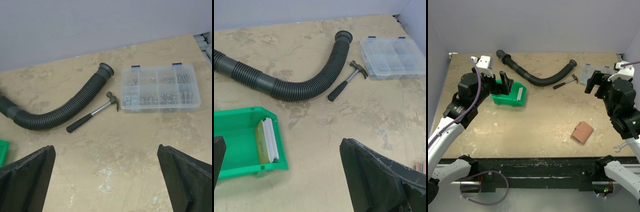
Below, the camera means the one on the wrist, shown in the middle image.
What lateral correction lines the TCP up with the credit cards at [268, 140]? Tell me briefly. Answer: My estimate is 4.0 cm to the left.
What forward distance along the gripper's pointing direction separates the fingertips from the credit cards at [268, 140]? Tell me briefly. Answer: I'd say 13.8 cm.
